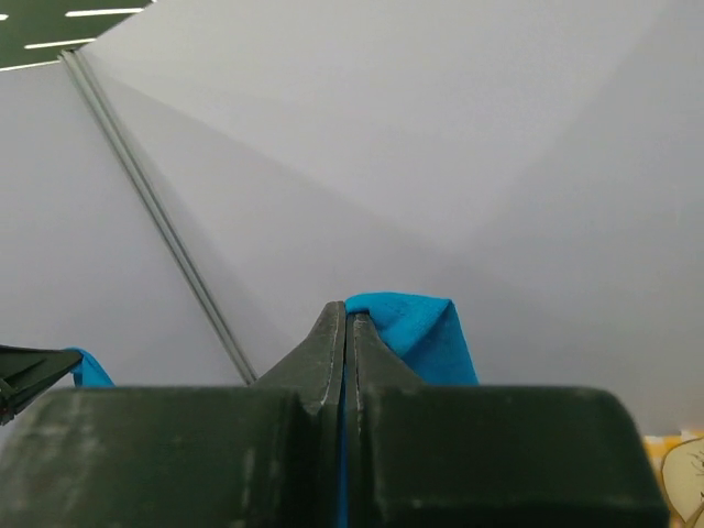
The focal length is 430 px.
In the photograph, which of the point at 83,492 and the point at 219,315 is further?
the point at 219,315

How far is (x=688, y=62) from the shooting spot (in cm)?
47.2

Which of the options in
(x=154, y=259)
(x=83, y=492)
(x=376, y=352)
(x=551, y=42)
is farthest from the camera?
(x=154, y=259)

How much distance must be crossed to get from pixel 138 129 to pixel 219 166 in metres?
0.21

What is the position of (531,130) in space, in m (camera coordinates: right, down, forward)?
(0.239, -0.178, 0.574)

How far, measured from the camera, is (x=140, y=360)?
3.037 feet

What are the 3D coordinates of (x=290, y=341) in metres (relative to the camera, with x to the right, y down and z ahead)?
(-0.150, 0.187, 1.031)

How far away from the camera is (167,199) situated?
0.95 meters

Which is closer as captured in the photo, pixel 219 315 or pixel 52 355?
pixel 52 355

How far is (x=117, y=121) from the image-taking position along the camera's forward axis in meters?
0.90

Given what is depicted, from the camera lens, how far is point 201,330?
1070mm

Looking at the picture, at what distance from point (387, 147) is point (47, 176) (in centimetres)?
64.0

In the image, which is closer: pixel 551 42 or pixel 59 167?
pixel 551 42

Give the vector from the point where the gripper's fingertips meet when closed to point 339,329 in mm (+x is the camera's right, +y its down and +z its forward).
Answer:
(-1, 0, -35)

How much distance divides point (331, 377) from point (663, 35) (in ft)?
1.92

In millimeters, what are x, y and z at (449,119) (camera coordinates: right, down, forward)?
(136, -205, 612)

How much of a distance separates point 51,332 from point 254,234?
1.355 ft

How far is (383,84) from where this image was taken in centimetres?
62.5

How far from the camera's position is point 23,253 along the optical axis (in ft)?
2.49

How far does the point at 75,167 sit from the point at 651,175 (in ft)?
3.21

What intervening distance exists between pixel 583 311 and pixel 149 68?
0.87 metres

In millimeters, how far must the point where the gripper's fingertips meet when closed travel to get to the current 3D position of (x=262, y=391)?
115

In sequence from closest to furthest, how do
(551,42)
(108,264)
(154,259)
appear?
(551,42)
(108,264)
(154,259)

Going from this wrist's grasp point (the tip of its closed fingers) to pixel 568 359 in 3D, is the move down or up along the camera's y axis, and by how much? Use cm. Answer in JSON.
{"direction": "down", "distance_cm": 14.7}

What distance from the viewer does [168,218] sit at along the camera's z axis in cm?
98.6

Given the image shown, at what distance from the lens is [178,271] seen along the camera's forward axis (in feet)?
3.36

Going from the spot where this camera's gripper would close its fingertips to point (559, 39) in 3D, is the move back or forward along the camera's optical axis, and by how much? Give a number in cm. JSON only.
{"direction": "forward", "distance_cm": 36.0}
